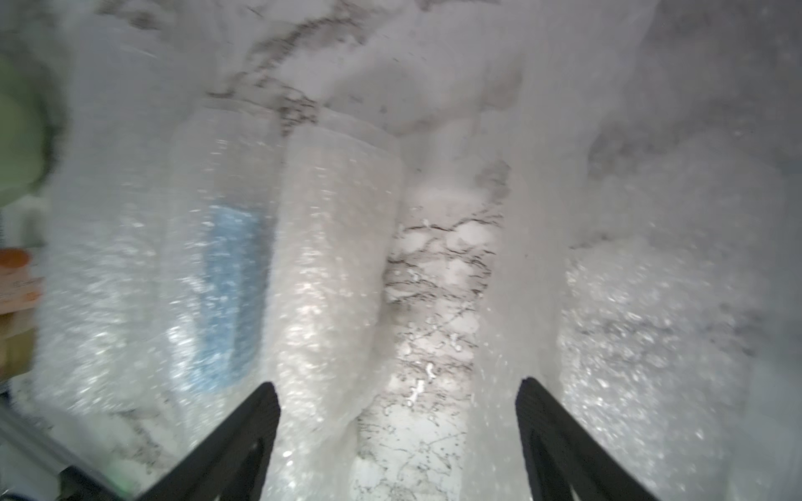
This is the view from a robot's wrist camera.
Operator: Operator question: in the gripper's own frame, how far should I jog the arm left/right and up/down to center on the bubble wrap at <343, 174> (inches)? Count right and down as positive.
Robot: -1.0, -2.1
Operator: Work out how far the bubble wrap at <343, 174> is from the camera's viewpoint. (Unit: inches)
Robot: 5.7
